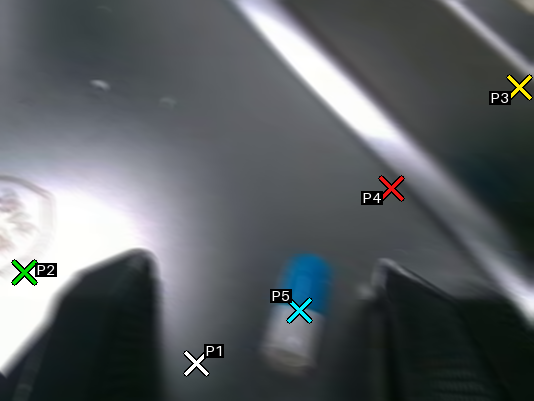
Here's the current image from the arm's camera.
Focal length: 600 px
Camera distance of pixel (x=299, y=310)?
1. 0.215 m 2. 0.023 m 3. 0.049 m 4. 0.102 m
4. 0.102 m

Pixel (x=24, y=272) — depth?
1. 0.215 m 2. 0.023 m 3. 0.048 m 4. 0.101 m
4. 0.101 m

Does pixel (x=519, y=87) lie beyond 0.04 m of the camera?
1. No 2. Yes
2. Yes

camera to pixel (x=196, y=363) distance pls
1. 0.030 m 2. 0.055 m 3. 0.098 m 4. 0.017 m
3. 0.098 m

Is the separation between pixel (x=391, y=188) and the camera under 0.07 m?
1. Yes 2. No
2. No

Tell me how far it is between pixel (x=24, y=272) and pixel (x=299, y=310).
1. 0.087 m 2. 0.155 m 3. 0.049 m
3. 0.049 m

